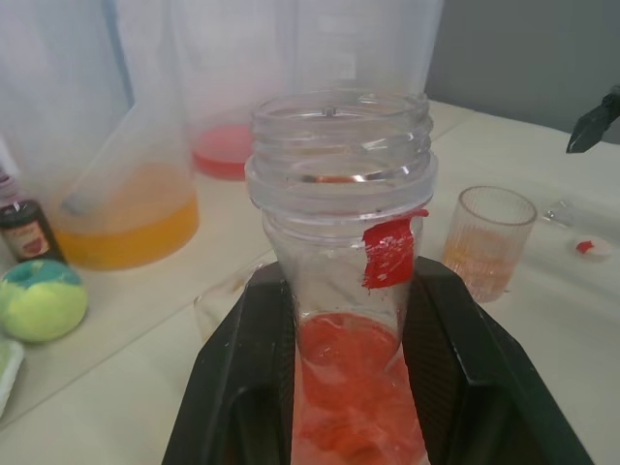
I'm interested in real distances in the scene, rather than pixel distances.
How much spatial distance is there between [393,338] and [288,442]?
2.9 cm

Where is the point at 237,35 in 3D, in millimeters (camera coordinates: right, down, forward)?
(-89, -235, 457)

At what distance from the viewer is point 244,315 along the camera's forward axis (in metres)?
0.067

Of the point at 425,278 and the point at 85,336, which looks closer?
the point at 425,278

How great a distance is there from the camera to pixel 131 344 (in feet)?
1.118

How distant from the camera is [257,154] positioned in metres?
0.073

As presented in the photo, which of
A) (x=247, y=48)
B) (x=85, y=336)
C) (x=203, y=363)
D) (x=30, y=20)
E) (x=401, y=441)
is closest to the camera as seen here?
(x=203, y=363)

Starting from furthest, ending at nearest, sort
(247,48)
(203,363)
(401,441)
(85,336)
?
(247,48), (85,336), (401,441), (203,363)

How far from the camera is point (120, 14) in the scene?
28.8 cm

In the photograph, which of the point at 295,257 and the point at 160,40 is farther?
the point at 160,40

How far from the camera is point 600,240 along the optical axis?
1.480 ft

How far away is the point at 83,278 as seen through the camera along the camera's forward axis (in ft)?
1.350

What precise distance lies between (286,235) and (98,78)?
304 millimetres

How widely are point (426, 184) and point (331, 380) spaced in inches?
1.87

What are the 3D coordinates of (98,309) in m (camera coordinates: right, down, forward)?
(-0.212, 0.079, 0.376)

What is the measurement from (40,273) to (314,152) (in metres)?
0.346

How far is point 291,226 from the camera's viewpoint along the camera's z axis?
0.070 meters

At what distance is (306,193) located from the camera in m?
0.067

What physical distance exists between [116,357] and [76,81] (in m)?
0.229

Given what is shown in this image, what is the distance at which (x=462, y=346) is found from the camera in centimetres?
6.0

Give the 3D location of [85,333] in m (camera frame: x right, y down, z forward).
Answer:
(-0.210, 0.096, 0.350)

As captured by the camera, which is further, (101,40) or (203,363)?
(101,40)
